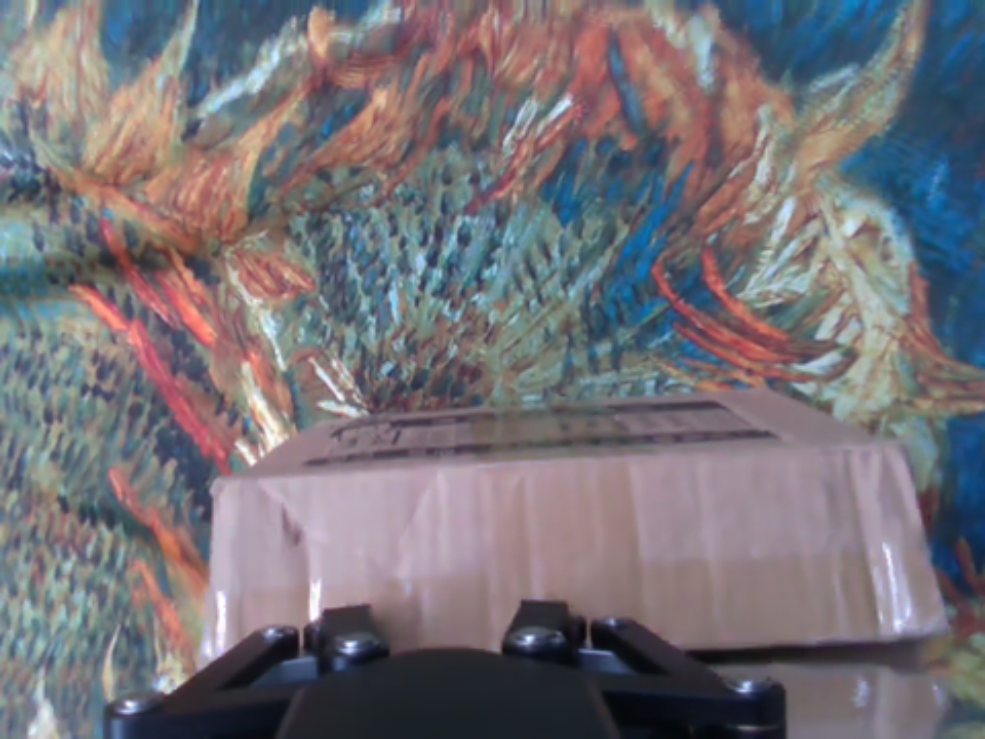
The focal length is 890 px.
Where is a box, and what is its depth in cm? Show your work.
Pixel: (704, 514)
Endpoints: (211, 542), (918, 511)
Size in the image = √((918 - 211)² + (542 - 511)²) = 708 px
True size ≈ 20.4 cm
Depth = focal length × true size / size in the image = 890 × 20.4 / 708 = 25.6 cm
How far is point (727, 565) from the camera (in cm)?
24.7
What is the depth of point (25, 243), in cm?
37.9
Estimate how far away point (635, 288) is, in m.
0.392
